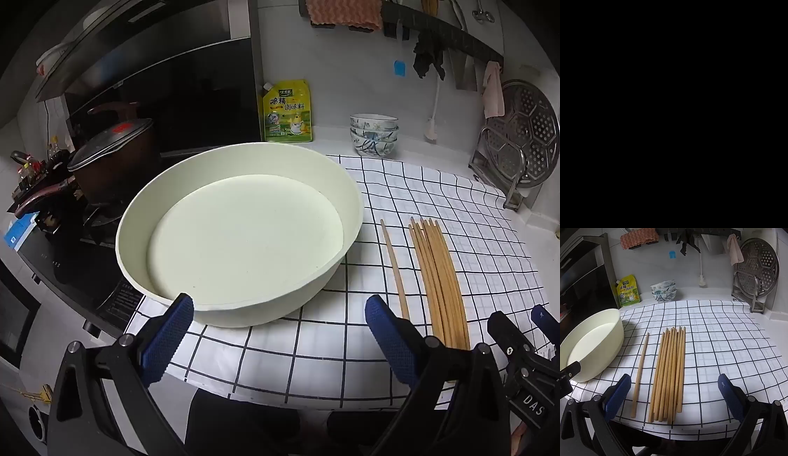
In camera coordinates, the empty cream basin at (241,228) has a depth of 272 mm.
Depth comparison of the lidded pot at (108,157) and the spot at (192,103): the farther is the spot at (192,103).
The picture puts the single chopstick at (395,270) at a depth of 236 mm.
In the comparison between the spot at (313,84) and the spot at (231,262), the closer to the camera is the spot at (231,262).
